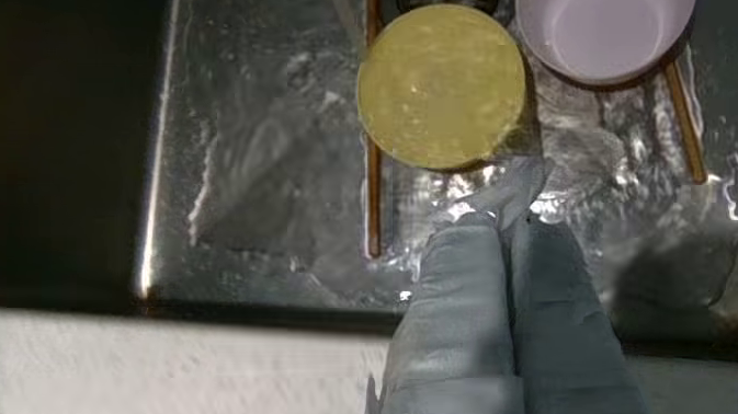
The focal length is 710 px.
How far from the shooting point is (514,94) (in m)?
0.498

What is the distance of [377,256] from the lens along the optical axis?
531 millimetres

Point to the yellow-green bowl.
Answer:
[441,87]

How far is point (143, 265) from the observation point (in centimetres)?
57.9

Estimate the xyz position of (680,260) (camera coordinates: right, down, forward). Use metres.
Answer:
(0.215, 0.036, 0.471)

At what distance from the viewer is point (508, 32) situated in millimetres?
549

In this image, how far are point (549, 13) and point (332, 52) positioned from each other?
6.74 inches

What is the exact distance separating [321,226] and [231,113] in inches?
4.95

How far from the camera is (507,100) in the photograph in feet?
1.637

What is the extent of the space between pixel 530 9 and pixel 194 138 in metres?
0.283

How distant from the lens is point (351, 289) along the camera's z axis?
530 millimetres

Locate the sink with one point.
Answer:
(33,105)

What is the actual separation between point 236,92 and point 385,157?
0.143 m

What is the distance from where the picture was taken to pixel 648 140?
0.502 metres

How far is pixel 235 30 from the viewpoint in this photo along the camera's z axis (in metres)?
0.617

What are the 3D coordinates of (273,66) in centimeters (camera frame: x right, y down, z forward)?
(-7.4, -11.2, 59.8)
